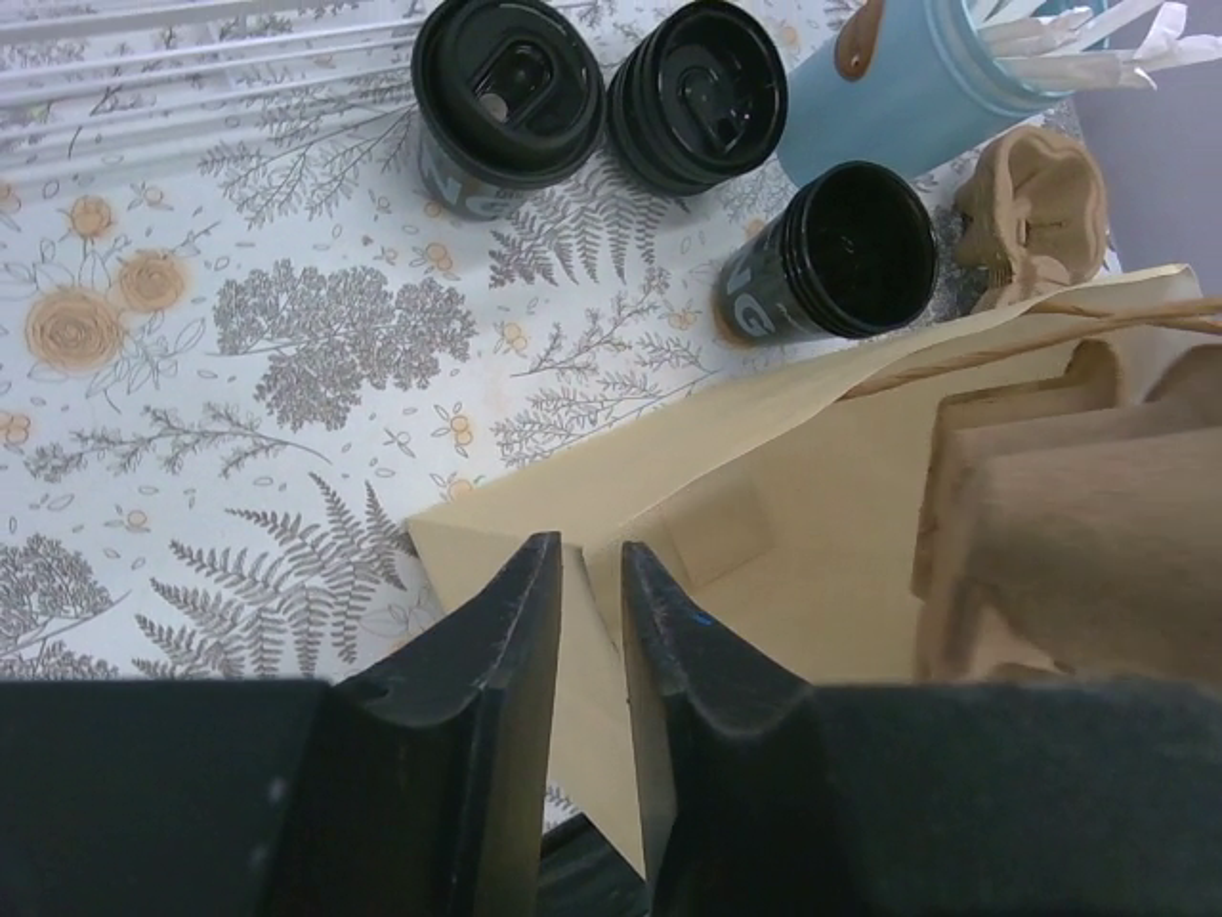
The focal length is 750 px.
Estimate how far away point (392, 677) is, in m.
0.078
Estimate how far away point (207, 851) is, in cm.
2.9
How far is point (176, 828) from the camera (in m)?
0.029
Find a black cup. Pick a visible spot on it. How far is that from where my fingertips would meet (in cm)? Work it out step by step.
Where the fingertips would meet: pixel (589, 556), depth ≈ 14.9 cm
Black cup: pixel (697, 96), depth ≈ 40.9 cm
Forward = object depth − fingertip depth = 40.9 − 14.9 = 26.0 cm
Right of the fingertips ≈ 5.7 cm
Down from the fingertips ≈ -22.0 cm
Straight-line distance = √(forward² + right² + down²) = √(26.0² + 5.7² + (-22.0)²) = 34.5 cm
